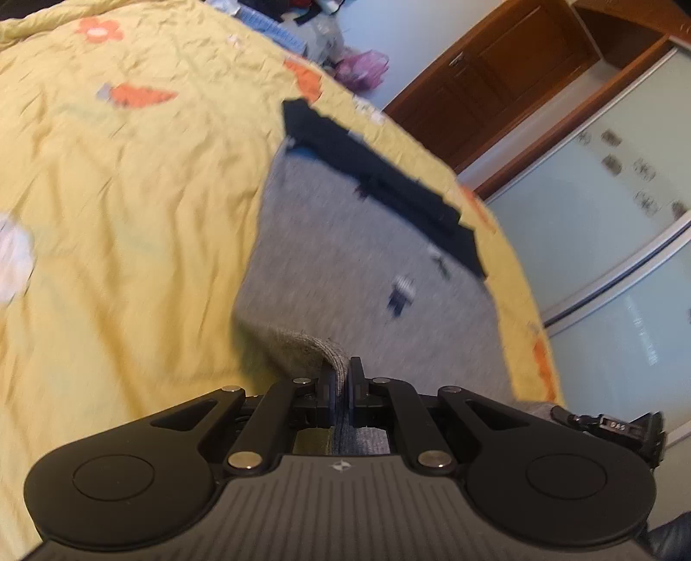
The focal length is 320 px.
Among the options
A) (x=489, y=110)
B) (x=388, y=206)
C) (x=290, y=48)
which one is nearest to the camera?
(x=388, y=206)

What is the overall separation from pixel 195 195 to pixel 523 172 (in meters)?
1.639

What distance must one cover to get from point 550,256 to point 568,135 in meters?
0.691

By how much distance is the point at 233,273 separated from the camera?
0.233 metres

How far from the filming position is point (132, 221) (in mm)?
191

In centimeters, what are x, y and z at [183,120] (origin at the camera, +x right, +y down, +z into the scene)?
(-16.0, -17.0, 26.9)

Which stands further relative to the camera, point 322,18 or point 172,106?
point 322,18

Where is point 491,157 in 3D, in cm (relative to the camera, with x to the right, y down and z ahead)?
(129.5, -112.7, 241.8)

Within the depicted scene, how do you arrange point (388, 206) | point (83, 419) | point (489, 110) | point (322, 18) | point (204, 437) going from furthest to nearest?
point (489, 110), point (322, 18), point (388, 206), point (83, 419), point (204, 437)

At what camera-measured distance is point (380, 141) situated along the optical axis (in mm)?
613

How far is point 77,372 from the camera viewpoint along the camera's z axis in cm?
12.5

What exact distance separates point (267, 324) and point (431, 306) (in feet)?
0.768

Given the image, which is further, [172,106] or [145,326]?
[172,106]

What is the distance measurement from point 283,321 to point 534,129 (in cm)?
281.4

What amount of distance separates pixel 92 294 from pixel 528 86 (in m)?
2.934

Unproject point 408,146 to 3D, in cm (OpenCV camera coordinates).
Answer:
(16.4, -34.6, 72.5)

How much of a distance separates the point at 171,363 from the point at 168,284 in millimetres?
53

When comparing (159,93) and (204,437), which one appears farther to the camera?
(159,93)

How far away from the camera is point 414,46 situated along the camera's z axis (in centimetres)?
183.2

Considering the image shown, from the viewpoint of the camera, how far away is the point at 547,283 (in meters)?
1.107

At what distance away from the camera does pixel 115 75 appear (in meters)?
0.232

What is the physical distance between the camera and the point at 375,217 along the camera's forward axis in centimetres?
41.3

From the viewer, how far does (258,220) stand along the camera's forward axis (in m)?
0.276
